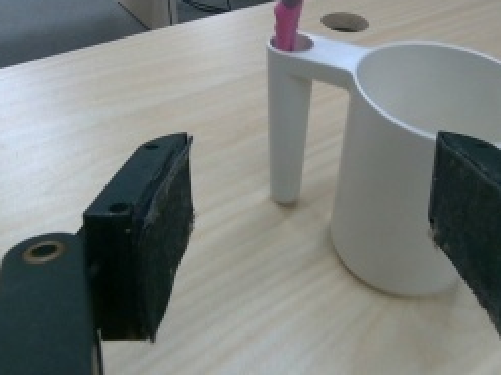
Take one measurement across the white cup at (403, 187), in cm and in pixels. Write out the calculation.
Actual size: about 11.5 cm
Opposite edges: (397, 292), (412, 43)
Size in the image = sqrt((412 - 397)^2 + (292 - 43)^2) = 249 px
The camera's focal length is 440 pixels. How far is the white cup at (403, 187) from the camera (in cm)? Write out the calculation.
Distance = focal length * actual size / size in the image = 440 * 11.5 / 249 = 20.3 cm
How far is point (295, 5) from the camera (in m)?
0.177
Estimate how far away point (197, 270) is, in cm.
21.6
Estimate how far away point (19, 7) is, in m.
2.101
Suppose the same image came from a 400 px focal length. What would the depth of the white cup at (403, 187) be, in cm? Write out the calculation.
Distance = focal length * actual size / size in the image = 400 * 11.5 / 249 = 18.5 cm
